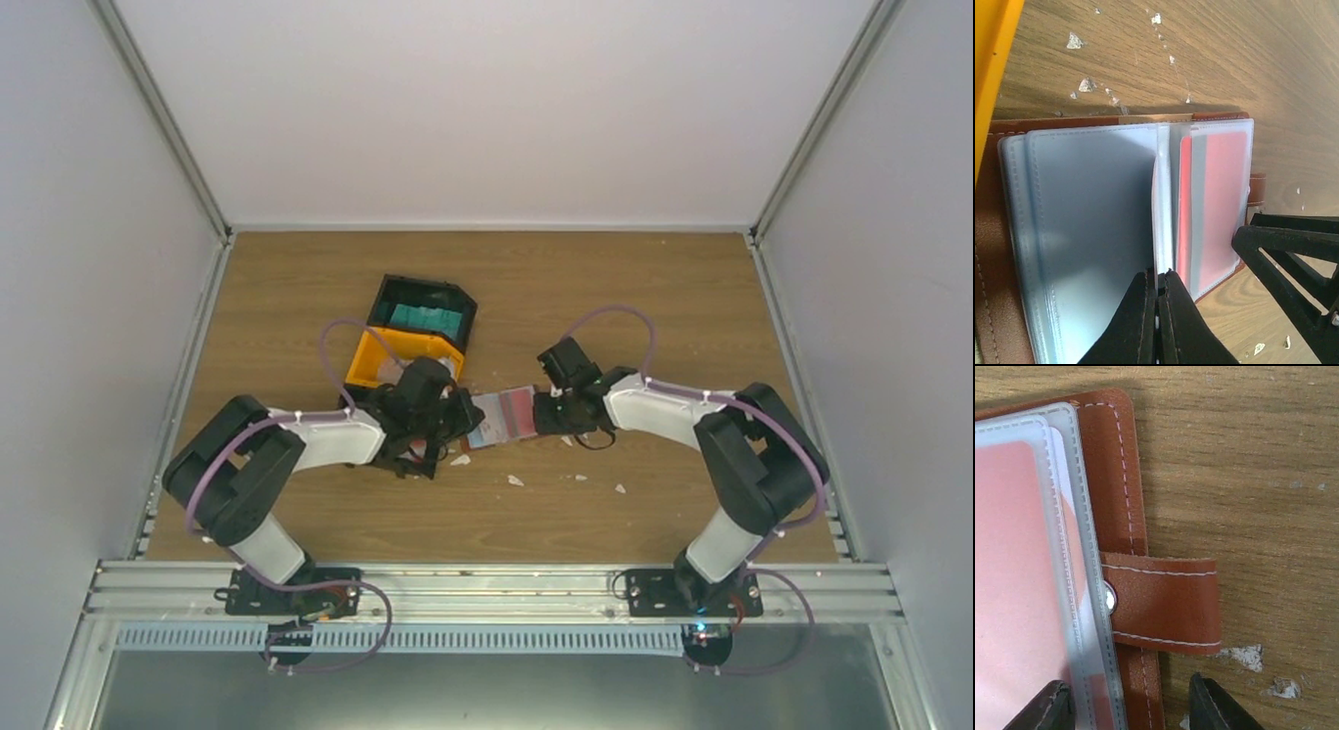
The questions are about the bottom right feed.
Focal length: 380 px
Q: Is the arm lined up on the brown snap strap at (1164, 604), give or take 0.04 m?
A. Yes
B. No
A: A. Yes
